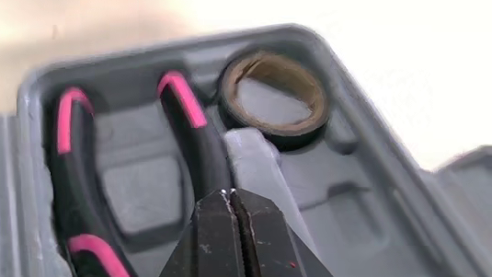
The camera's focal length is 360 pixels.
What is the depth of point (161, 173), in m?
0.123
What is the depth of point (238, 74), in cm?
14.3
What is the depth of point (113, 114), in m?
0.138
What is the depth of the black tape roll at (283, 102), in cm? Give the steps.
True size ≈ 4.3 cm
Endpoints: (221, 75), (326, 121)
Apparent size = √((326 - 221)² + (121 - 75)²) = 115 px
Depth = focal length · true size / apparent size = 360 · 4.3 / 115 = 13.5 cm
